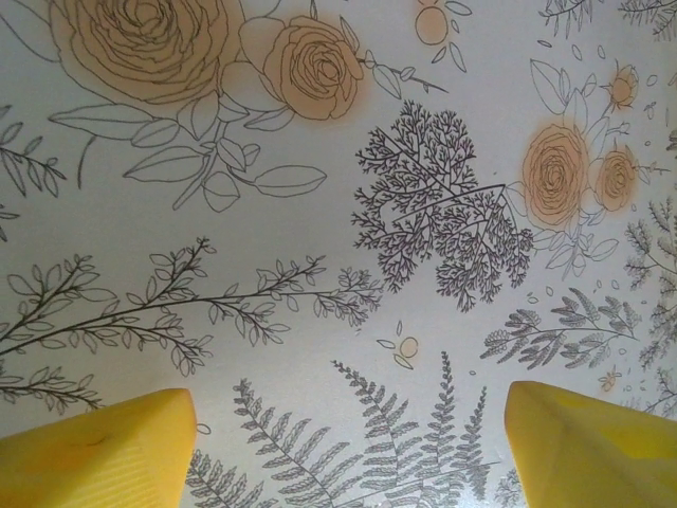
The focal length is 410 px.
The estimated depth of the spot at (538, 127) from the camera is 0.154 meters.
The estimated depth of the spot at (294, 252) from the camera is 0.115 meters.
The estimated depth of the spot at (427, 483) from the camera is 0.151 meters.
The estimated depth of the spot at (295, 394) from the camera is 0.121 meters.
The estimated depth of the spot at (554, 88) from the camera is 0.155 meters.
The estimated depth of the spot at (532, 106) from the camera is 0.151 meters.
